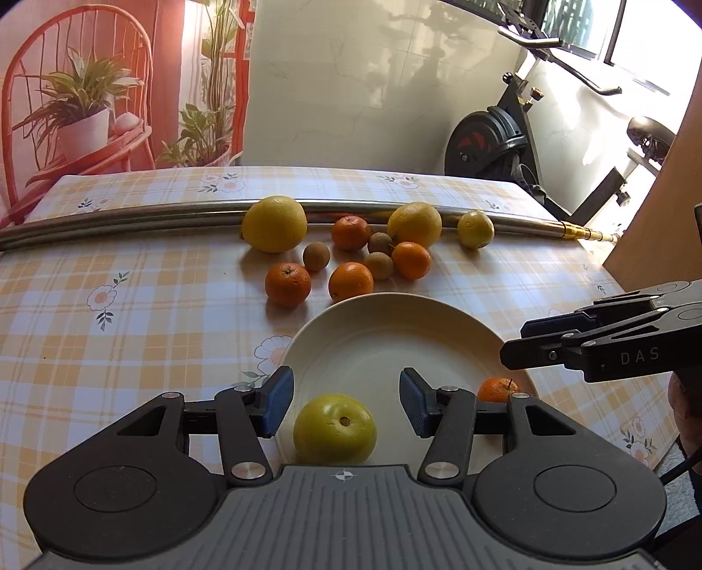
Input: If the camera may only move in a straight line, which of the tangerine @ (288, 283) or the green apple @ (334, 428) is the longer trip to bump?
Output: the tangerine
Input: Would the camera flash's light be weaker by the time it reached the green apple than at the tangerine @ (288, 283)?
Output: no
Input: Suppose the picture is drawn on a screen starting at its bottom row. Which shows up first, the tangerine @ (288, 283) or the green apple?
Output: the green apple
